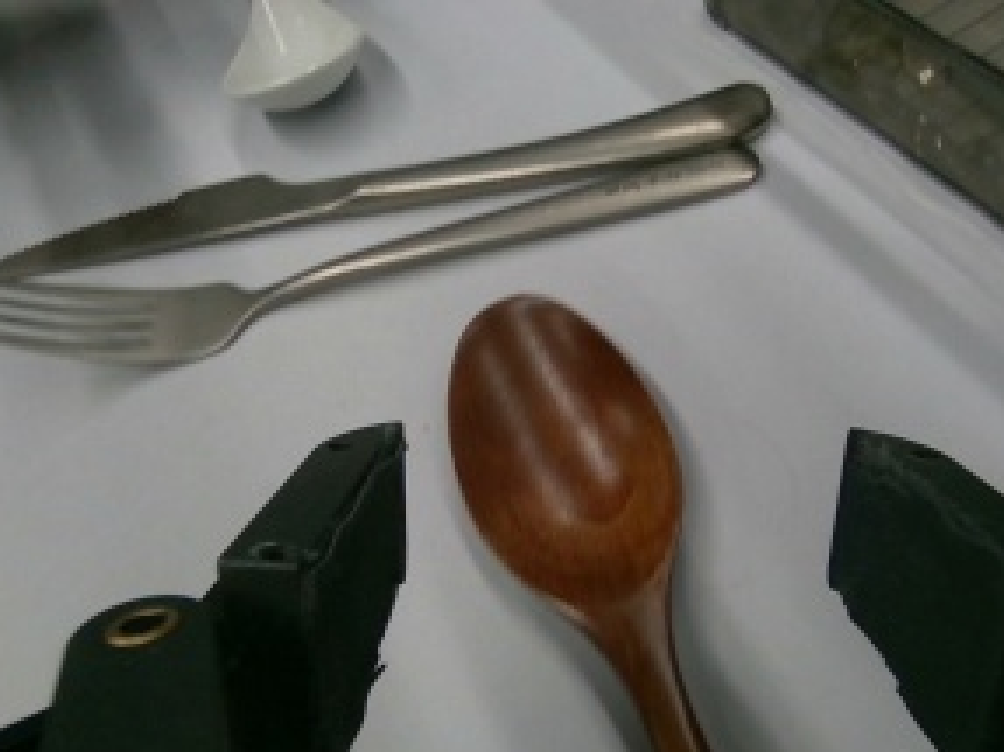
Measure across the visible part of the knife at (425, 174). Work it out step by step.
Physical span ≈ 21.7 cm
Opposite edges: (14, 251), (767, 111)
Span in the image = √((767 − 14)² + (251 − 111)²) = 766 px
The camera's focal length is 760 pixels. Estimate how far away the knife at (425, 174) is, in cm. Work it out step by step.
Distance from the camera = focal length × physical span / span in the image = 760 × 21.7 / 766 = 21.5 cm
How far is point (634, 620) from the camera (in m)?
0.136
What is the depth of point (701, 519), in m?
0.148
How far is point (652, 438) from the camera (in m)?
0.150
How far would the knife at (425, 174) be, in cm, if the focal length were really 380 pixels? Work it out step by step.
Distance from the camera = focal length × physical span / span in the image = 380 × 21.7 / 766 = 10.8 cm
